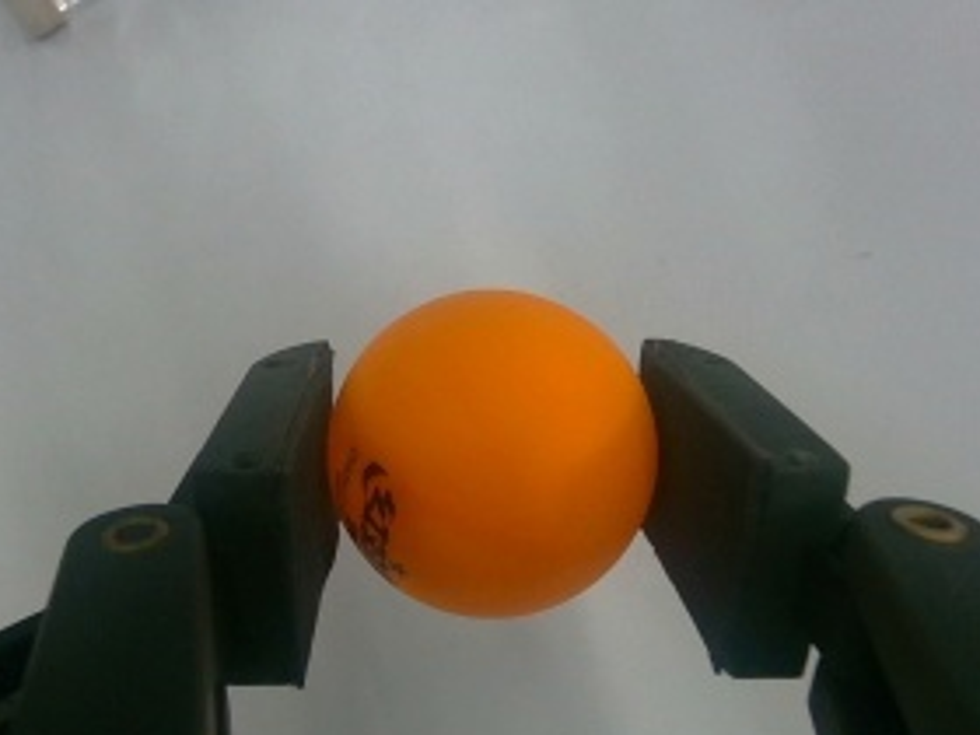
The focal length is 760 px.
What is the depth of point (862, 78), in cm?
17.6
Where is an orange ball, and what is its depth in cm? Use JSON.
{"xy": [491, 428], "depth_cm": 7.9}
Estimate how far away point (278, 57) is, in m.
0.183
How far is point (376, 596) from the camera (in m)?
0.175
